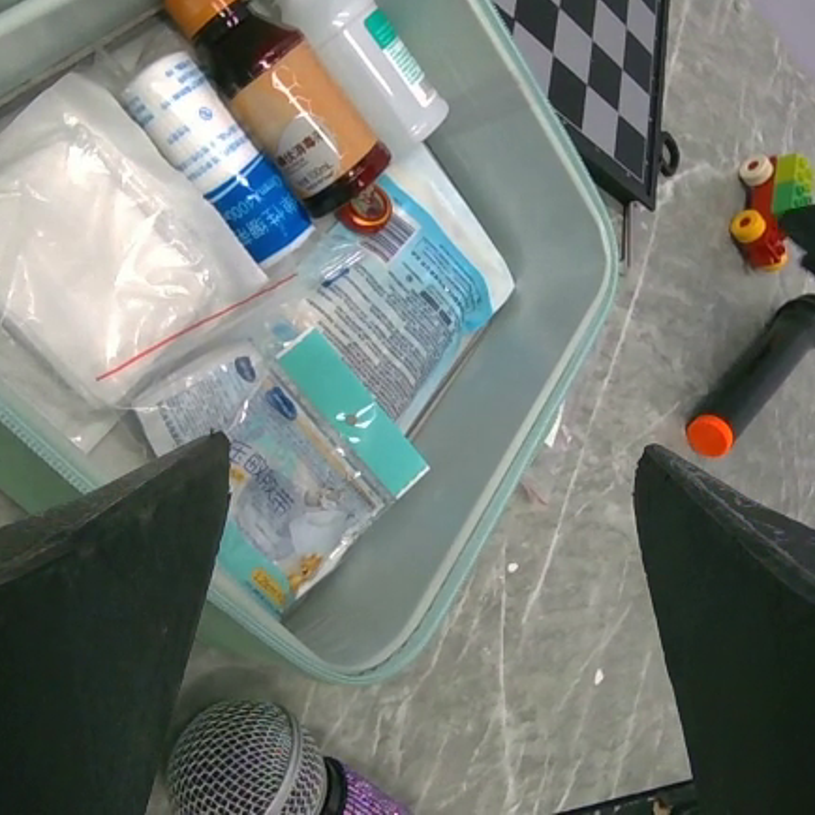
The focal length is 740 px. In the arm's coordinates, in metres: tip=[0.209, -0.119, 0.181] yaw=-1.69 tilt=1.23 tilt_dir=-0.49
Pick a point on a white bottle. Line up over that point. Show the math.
White bottle: at (335, 12)
Where the gripper would land: (132, 473)
Offset right in the picture ≈ 0.051 m
Offset up in the picture ≈ 0.192 m
Picture right, in the arm's axes = (cos(yaw), sin(yaw)) = (cos(-1.69), sin(-1.69)) = (-0.119, -0.993)
Picture up, in the arm's axes = (-sin(yaw), cos(yaw)) = (0.993, -0.119)
Move = offset right × picture right + offset up × picture up = 0.051 × (-0.119, -0.993) + 0.192 × (0.993, -0.119) = (0.185, -0.073) m
Target = tip + move = (0.209, -0.119) + (0.185, -0.073) = (0.394, -0.192) m
Length of the move = √(0.185² + (-0.073)²) = 0.199 m
Lined up before the move (within 0.02 m)? 0.199 ≥ 0.02, so no
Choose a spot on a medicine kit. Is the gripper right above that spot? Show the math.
Medicine kit: at (109, 275)
Where the gripper would land: (132, 473)
Offset right in the picture ≈ -0.017 m
Offset up in the picture ≈ 0.067 m
Picture right, in the arm's axes = (cos(yaw), sin(yaw)) = (cos(-1.69), sin(-1.69)) = (-0.119, -0.993)
Picture up, in the arm's axes = (-sin(yaw), cos(yaw)) = (0.993, -0.119)
Move = offset right × picture right + offset up × picture up = -0.017 × (-0.119, -0.993) + 0.067 × (0.993, -0.119) = (0.069, 0.009) m
Target = tip + move = (0.209, -0.119) + (0.069, 0.009) = (0.278, -0.110) m
Length of the move = √(0.069² + 0.009²) = 0.070 m
Lined up (within 0.02 m)? 0.070 ≥ 0.02, so no
